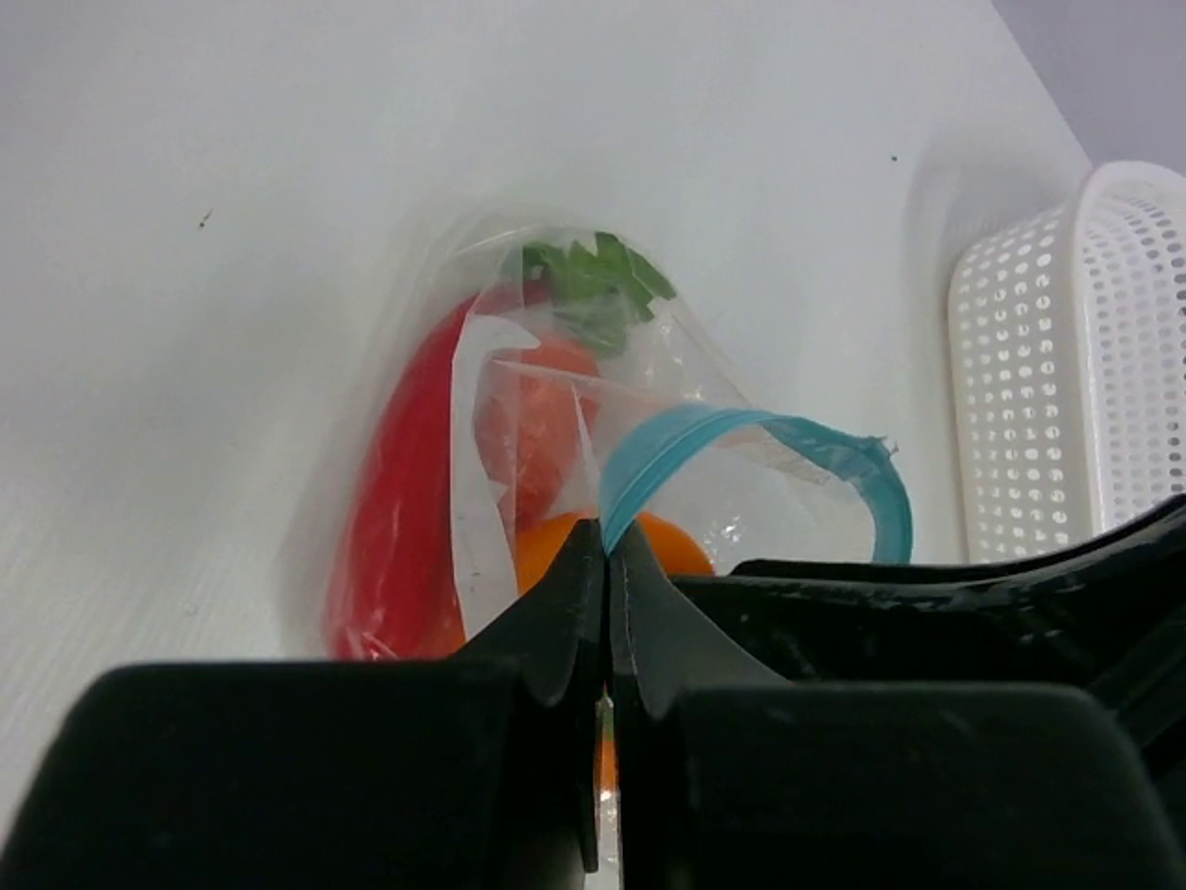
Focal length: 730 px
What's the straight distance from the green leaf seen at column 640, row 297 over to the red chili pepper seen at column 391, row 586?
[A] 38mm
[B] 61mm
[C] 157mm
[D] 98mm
[C]
